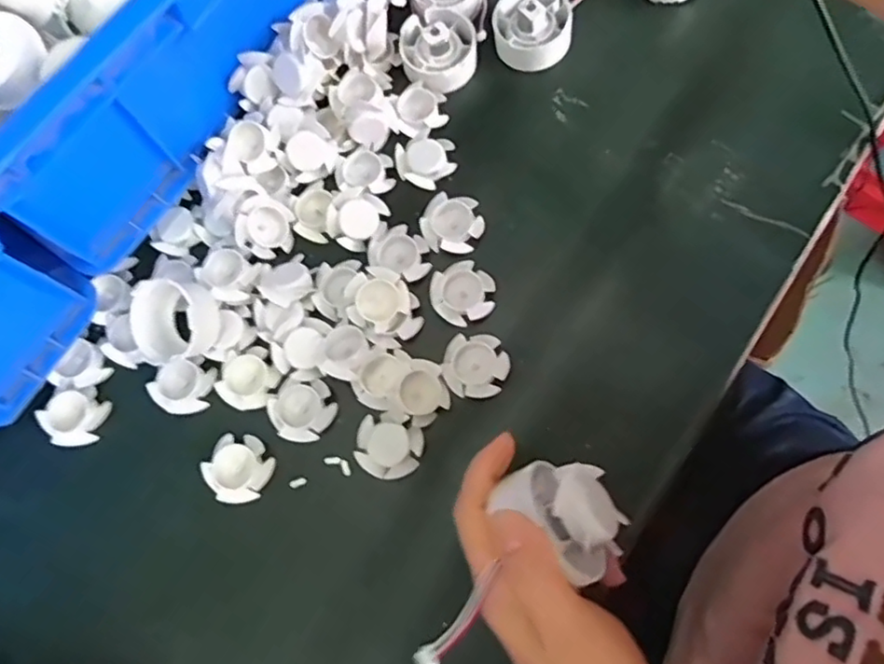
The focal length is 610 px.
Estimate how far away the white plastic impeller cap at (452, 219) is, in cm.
41.0
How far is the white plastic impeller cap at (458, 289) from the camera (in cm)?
39.7
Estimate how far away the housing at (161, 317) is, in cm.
39.9
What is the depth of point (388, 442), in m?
0.37
